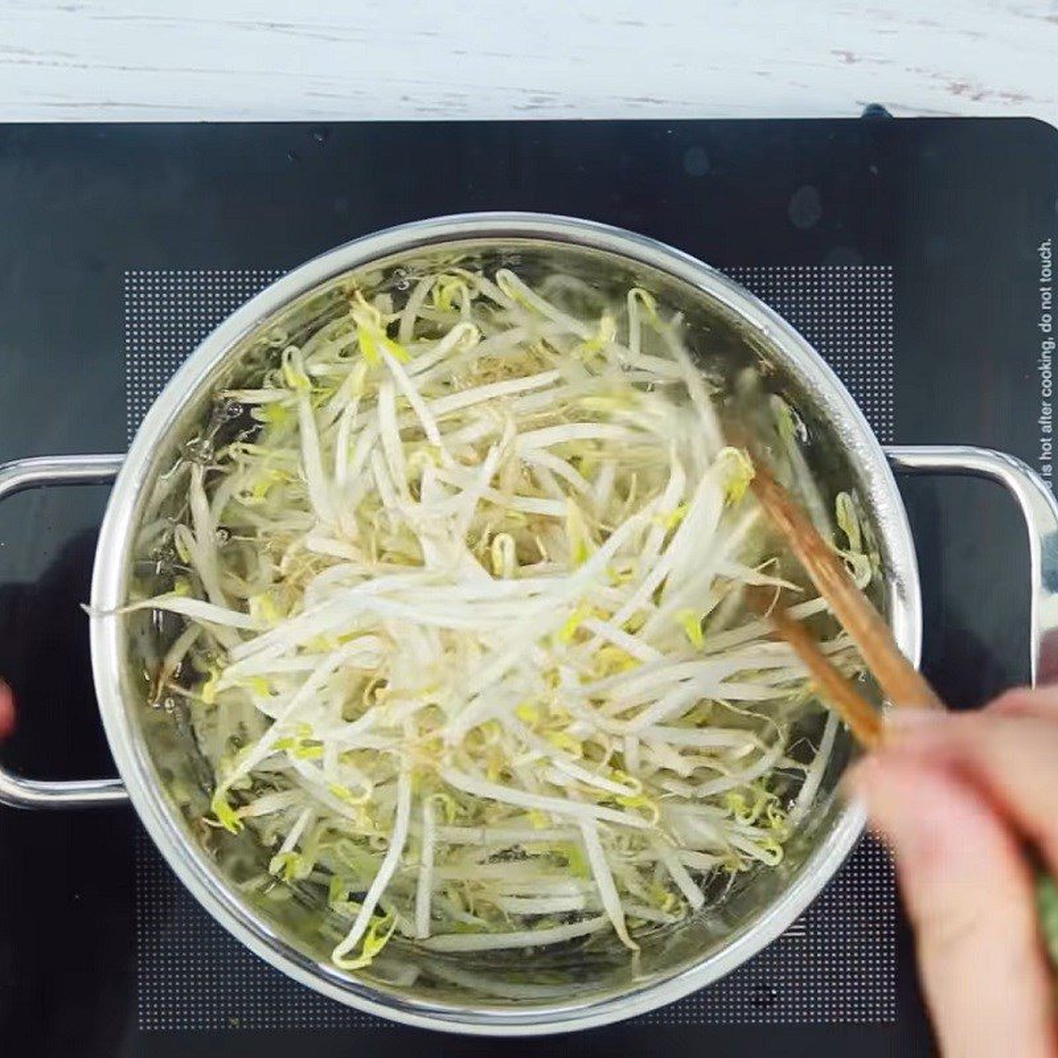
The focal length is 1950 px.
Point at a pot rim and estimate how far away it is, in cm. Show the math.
Pixel: (124, 529)
Edge pixels: (283, 966), (680, 251)
Size in the image = sqrt((680 - 283)**2 + (966 - 251)**2) = 818 px
Actual size ~ 21.6 cm
Distance from the camera = focal length * actual size / size in the image = 1950 * 21.6 / 818 = 51.5 cm
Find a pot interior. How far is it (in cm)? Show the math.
Pixel: (300, 910)
Edge pixels: (294, 963), (710, 282)
Size in the image = sqrt((710 - 294)**2 + (963 - 282)**2) = 798 px
Actual size ~ 21.8 cm
Distance from the camera = focal length * actual size / size in the image = 1950 * 21.8 / 798 = 53.3 cm
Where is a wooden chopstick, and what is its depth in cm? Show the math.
Pixel: (845, 597)
Edge pixels: (755, 459), (922, 708)
Size in the image = sqrt((922 - 755)**2 + (708 - 459)**2) = 300 px
Actual size ~ 7.7 cm
Distance from the camera = focal length * actual size / size in the image = 1950 * 7.7 / 300 = 50.0 cm
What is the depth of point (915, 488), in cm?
59.5
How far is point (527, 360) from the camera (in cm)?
54.9
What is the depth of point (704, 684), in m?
0.53
